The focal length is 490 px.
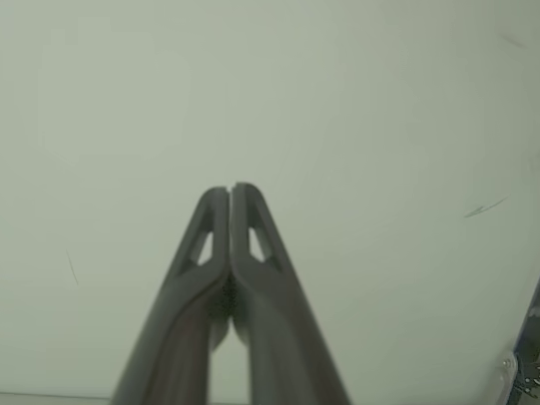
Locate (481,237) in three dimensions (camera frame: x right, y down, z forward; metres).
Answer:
(0.355, 0.060, 0.888)

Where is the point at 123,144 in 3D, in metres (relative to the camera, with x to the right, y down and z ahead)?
(-0.232, -0.092, 0.765)

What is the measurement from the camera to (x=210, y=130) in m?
0.76

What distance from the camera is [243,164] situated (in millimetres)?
796

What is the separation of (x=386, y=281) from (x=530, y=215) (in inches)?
10.05

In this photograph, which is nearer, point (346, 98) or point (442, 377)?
point (346, 98)

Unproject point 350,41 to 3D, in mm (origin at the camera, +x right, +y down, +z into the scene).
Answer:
(107, -222, 712)

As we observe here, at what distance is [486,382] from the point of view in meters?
1.06

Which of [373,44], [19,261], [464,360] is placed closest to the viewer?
[373,44]

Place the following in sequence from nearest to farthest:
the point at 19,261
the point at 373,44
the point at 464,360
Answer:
the point at 373,44, the point at 19,261, the point at 464,360

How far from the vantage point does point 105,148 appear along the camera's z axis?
0.77 m

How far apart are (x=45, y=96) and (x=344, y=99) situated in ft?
1.46

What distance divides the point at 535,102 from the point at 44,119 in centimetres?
73.0

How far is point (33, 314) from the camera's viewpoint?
36.20 inches

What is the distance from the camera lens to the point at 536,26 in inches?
28.24

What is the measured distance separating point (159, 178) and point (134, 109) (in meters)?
0.12

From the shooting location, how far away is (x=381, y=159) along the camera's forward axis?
0.81 m

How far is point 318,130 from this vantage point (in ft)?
2.54

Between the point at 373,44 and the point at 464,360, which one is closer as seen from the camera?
the point at 373,44

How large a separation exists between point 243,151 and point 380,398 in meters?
0.65

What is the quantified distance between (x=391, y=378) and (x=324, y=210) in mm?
445

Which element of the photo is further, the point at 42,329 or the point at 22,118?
the point at 42,329

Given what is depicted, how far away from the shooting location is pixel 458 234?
2.894 feet
